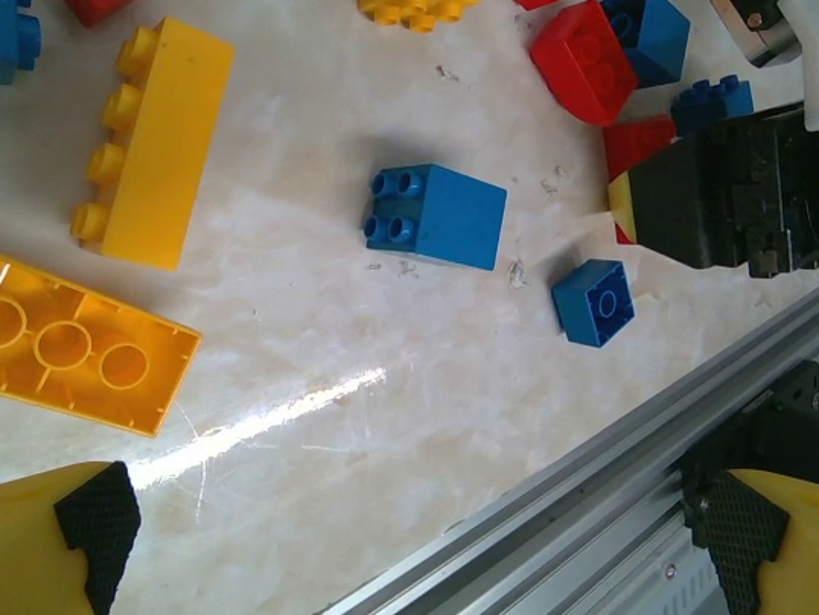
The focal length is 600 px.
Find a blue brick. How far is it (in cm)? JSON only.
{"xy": [434, 212], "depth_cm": 20.9}
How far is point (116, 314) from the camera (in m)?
0.16
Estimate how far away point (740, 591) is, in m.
0.09
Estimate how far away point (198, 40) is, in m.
0.16
